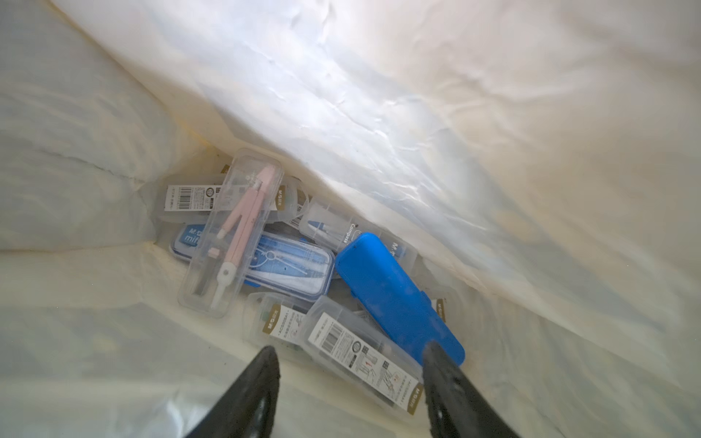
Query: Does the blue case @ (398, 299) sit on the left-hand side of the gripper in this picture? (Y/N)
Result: N
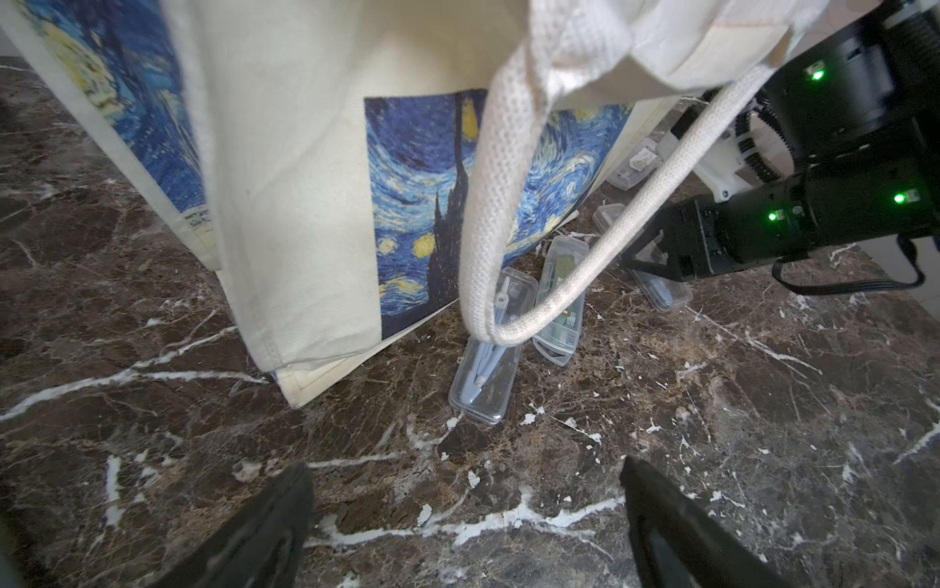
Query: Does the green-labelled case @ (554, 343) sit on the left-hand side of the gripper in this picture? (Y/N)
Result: N
